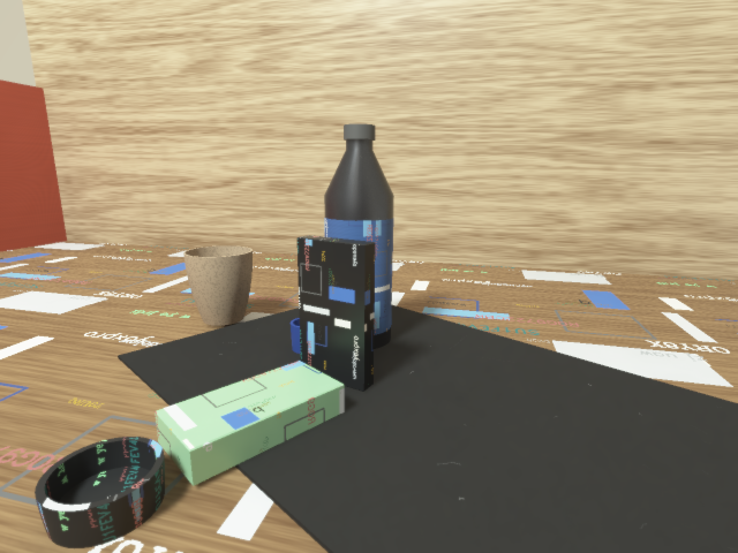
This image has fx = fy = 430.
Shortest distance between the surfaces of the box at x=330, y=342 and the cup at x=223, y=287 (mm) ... 137 mm
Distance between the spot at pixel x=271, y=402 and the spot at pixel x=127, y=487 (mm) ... 89 mm
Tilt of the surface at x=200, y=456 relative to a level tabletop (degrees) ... 90°
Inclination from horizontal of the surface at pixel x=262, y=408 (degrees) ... 0°
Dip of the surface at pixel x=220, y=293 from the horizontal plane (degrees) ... 80°
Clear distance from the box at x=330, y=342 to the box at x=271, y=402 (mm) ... 19 mm
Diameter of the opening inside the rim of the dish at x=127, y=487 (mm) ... 49 mm
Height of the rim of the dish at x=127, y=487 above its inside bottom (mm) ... 17 mm
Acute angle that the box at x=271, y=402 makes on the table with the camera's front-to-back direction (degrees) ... 46°
